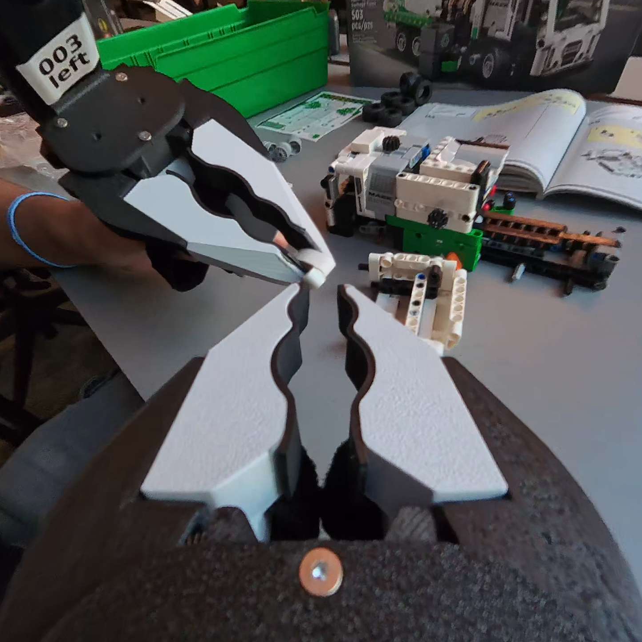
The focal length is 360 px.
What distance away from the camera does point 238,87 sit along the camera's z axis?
0.500 m

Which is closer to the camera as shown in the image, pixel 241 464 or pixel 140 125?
pixel 241 464

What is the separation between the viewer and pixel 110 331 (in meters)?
0.273

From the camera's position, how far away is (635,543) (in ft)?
0.477

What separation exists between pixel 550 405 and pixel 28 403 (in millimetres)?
1419

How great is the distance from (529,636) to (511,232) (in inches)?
10.25

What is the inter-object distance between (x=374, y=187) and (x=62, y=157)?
0.188 m

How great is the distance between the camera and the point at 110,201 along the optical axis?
0.576 feet

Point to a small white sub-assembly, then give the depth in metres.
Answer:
(423, 294), 0.223 metres

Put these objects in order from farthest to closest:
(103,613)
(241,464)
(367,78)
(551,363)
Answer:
(367,78)
(551,363)
(241,464)
(103,613)

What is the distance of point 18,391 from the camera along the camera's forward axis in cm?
107.5

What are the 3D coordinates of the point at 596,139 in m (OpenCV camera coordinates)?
(0.261, -0.171, 0.335)

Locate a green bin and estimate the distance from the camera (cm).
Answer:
[223, 49], 45.7 cm

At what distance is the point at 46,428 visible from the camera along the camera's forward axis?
0.387 metres

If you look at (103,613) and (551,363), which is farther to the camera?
(551,363)

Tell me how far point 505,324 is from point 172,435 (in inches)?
8.49

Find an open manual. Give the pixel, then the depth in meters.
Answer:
(616, 156), 0.314 meters

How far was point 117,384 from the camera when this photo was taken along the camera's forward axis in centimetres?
42.8

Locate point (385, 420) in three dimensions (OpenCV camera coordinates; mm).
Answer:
(14, 22, 76)

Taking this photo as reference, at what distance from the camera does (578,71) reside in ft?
1.432
